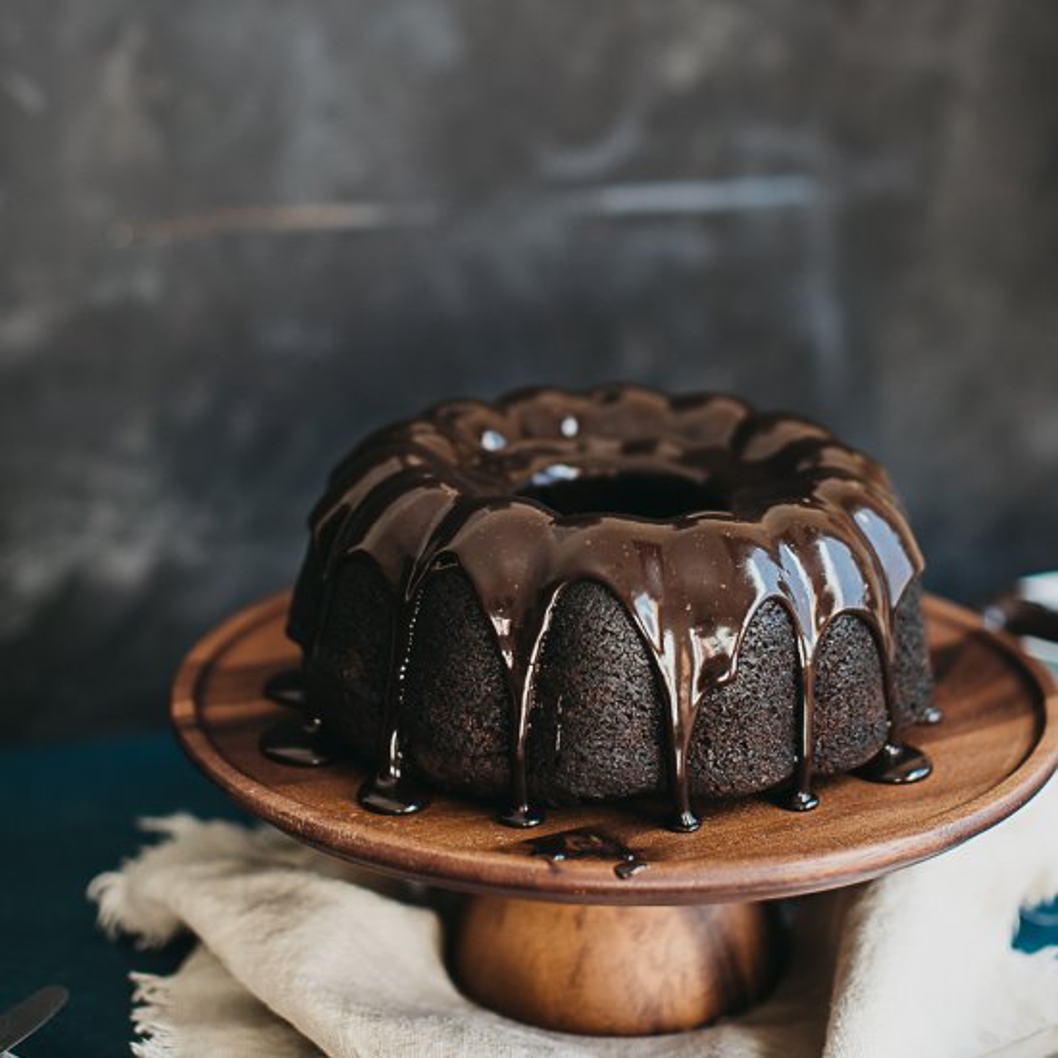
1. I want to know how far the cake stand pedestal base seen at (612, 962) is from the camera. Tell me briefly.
It's about 0.893 meters away.
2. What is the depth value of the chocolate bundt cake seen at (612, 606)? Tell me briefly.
I'd say 0.842 meters.
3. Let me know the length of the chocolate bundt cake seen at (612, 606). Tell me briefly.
0.231 meters end to end.
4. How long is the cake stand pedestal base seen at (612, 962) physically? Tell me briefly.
around 0.124 meters
